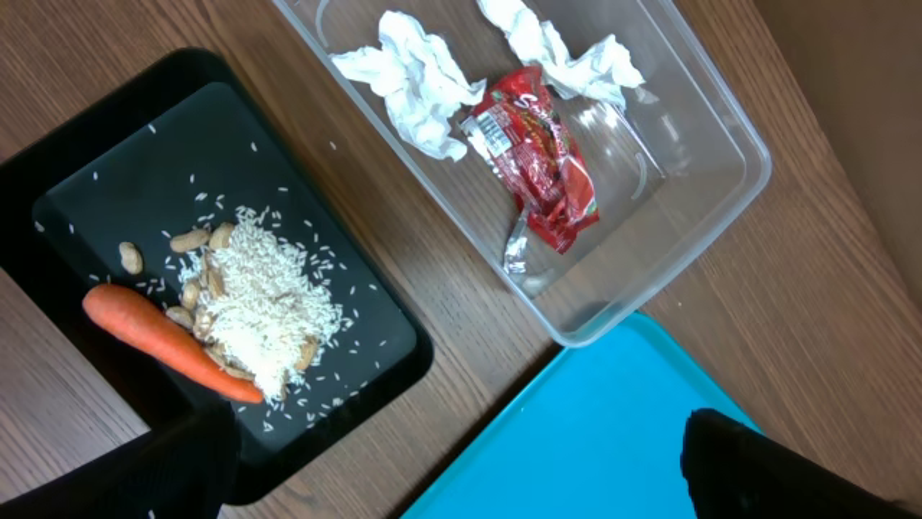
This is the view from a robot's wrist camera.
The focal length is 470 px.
Hey, is the hand aimed at the red wrapper to within about 2 inches?
Yes

From the tips of the fingers, how far is it to the carrot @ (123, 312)? (in inches) No need to be exact.
I estimate 12 inches.

How far to go forward till I'm level with the red wrapper? (in inches) No need to be exact.
Roughly 11 inches ahead of the tips.

sideways offset the black tray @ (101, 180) vs gripper
(in inches) No need to be exact.
Roughly 10 inches to the left for the black tray.

